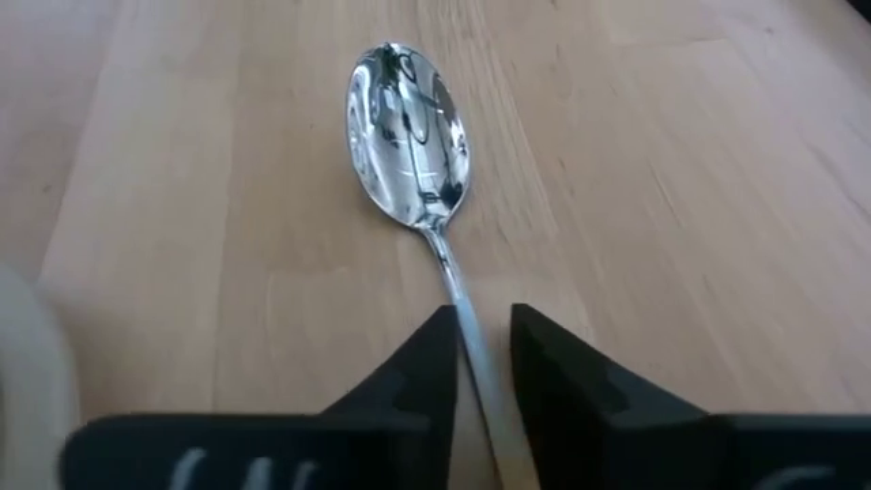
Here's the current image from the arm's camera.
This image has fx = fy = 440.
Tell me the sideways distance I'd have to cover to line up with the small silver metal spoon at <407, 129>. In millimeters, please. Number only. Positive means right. -18
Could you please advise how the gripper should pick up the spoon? Grip it gently by the handle
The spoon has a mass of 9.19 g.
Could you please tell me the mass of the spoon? 9.19 g
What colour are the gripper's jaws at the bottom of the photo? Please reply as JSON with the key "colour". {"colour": "black"}
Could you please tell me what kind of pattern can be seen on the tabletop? Wood grain
